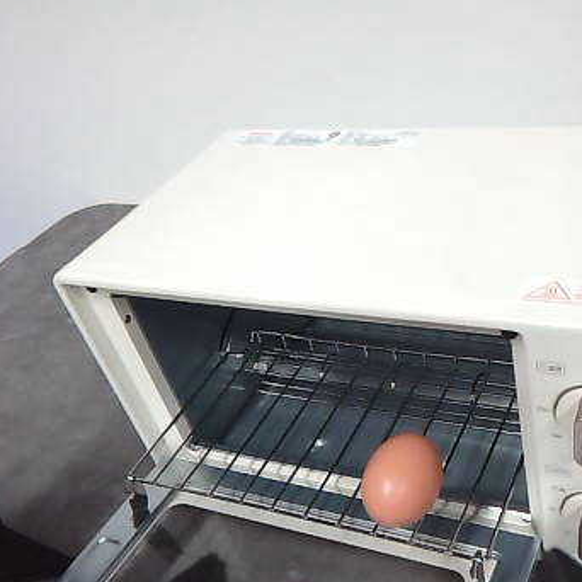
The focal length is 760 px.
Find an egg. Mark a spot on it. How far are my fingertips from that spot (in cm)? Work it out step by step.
Where the fingertips would meet: at (387, 576), depth: about 12.3 cm
Egg: at (404, 472), depth: about 42.6 cm
Forward = object depth - fingertip depth = 42.6 - 12.3 = 30.3 cm
Right of the fingertips: about 1.2 cm
Down from the fingertips: about 1.5 cm
Total distance = sqrt(forward^2 + right^2 + down^2) = sqrt(30.3^2 + 1.2^2 + 1.5^2) = 30.4 cm
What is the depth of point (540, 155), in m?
0.463
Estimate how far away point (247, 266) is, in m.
0.427
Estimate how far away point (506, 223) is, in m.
0.411
